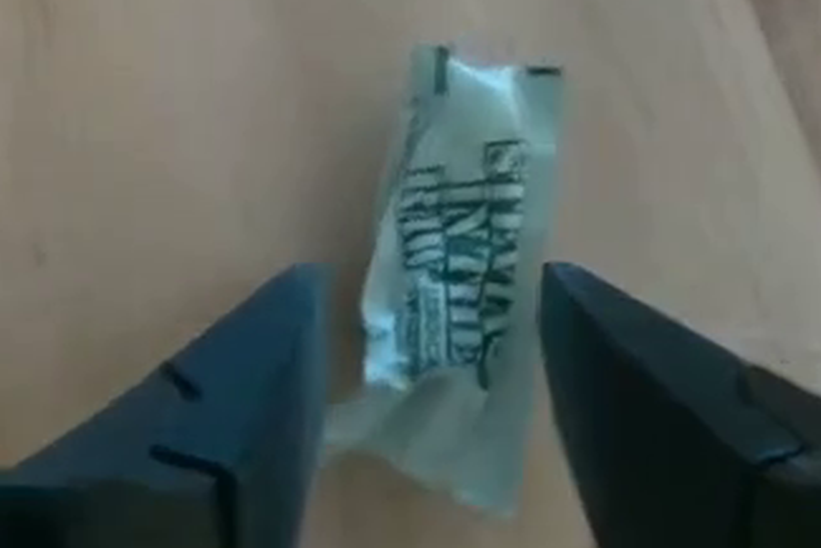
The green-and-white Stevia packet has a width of 2.1 cm.
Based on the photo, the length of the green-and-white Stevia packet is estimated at 5.5 cm.
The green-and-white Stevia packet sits 10.5 cm from the camera.
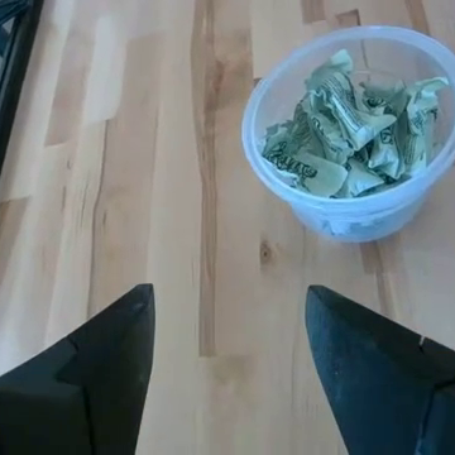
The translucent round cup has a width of 10.5 cm.
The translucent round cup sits 20.8 cm from the camera.
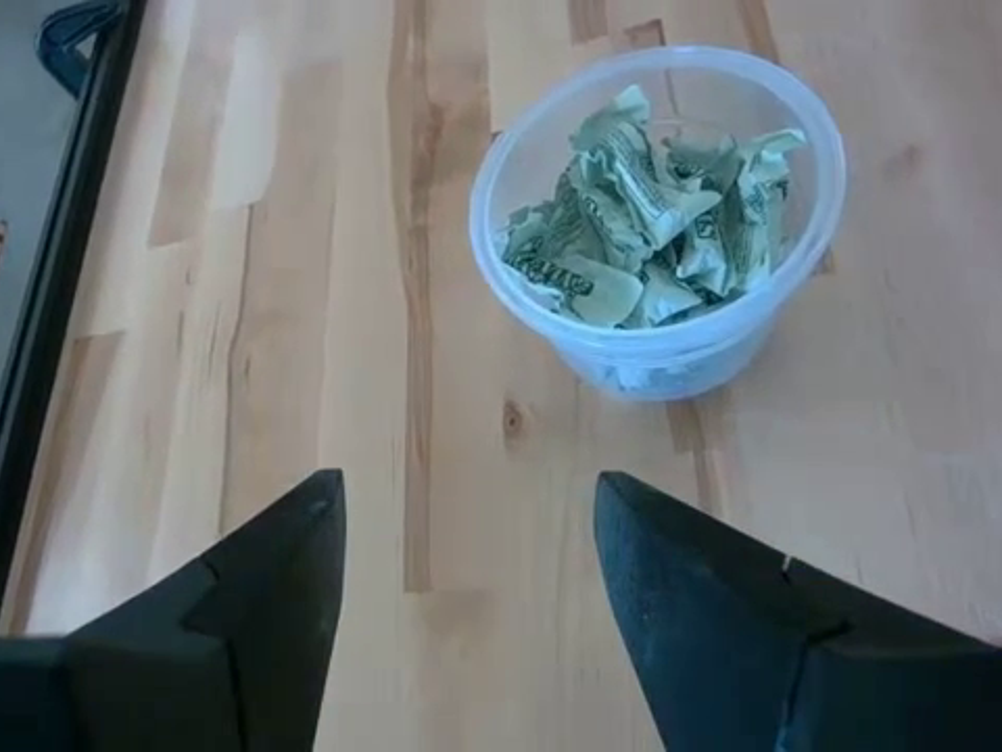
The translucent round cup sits 21.0 cm from the camera.
